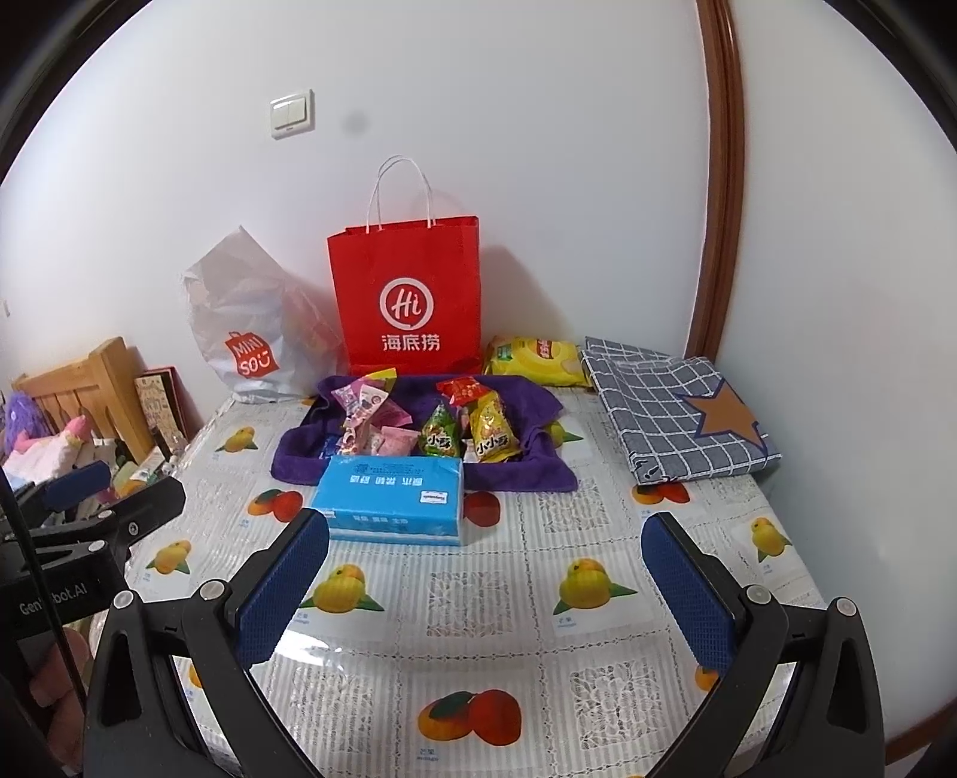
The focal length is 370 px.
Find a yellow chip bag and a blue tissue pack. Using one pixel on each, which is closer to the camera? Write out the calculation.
Yellow chip bag: at (493, 435), depth ≈ 43.2 cm
Blue tissue pack: at (370, 498), depth ≈ 34.7 cm
Comparison: 34.7 < 43.2
Answer: blue tissue pack
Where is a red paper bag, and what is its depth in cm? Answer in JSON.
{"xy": [407, 282], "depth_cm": 51.2}
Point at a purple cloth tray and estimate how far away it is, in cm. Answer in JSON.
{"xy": [533, 406], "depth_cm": 53.3}
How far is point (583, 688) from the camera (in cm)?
23.4
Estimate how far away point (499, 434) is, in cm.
43.4
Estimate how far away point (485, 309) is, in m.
0.67
